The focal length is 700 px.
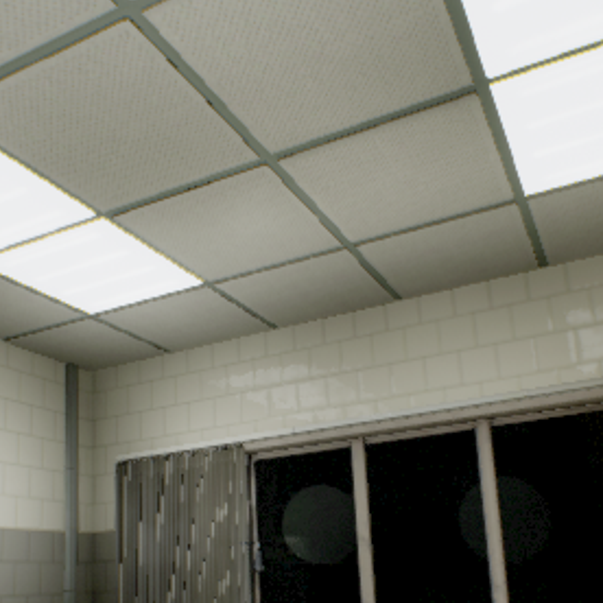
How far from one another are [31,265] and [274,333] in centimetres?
192

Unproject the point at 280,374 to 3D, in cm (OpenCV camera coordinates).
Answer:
(-16, 60, 543)

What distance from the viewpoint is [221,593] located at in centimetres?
492

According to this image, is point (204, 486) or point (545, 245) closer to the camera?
point (545, 245)

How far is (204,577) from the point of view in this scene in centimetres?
496

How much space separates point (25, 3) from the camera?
8.66ft

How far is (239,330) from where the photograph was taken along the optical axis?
5.54 metres

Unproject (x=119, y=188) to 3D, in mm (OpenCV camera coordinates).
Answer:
(-904, -513, 3675)

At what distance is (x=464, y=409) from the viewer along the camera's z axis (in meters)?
4.67

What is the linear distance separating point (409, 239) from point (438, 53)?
4.87 feet

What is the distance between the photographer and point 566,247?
453cm

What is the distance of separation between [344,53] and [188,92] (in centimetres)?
64

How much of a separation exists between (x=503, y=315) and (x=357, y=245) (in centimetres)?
121

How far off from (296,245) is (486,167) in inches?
46.9

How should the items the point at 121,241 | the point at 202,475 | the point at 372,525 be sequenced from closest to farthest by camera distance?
the point at 121,241 < the point at 372,525 < the point at 202,475

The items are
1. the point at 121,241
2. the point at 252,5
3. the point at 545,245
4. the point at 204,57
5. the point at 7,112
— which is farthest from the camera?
the point at 545,245

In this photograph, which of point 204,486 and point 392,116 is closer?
point 392,116

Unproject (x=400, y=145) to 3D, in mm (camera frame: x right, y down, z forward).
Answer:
(464, -679, 3473)

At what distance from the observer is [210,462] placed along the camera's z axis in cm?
538

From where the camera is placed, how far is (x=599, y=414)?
14.7 feet

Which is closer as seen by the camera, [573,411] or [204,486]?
[573,411]

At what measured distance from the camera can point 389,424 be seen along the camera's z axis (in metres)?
4.87

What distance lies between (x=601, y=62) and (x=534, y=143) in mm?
520
